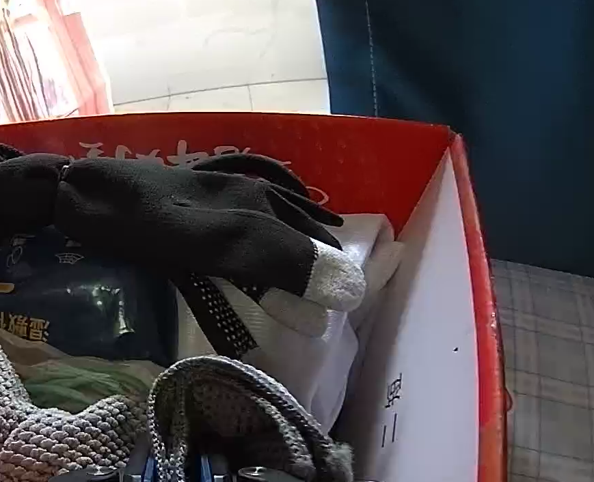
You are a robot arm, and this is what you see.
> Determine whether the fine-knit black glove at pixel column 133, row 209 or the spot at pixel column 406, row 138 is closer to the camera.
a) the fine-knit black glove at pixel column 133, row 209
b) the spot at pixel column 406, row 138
a
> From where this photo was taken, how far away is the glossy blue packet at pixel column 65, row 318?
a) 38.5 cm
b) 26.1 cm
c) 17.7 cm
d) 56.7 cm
c
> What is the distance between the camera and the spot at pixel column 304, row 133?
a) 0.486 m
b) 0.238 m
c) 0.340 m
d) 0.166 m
b
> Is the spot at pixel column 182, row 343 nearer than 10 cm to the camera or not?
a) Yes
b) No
b
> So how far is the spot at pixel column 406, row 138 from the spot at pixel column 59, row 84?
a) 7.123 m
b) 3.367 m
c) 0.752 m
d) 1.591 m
c
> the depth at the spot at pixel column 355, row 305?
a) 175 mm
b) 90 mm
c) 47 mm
a
